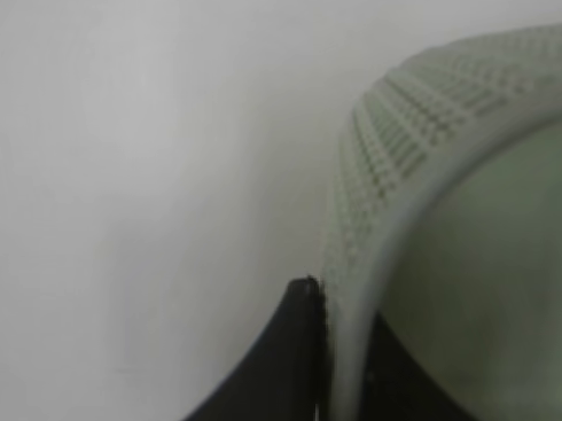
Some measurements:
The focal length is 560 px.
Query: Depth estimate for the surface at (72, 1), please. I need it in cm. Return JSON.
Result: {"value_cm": 18.8}
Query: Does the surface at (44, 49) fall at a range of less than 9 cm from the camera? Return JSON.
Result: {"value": false}
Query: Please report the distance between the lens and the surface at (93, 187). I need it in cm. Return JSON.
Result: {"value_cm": 20.3}
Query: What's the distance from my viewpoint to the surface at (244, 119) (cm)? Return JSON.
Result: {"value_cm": 20.5}
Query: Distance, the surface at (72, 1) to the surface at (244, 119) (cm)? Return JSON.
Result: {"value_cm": 6.8}
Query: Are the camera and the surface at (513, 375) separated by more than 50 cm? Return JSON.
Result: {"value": false}
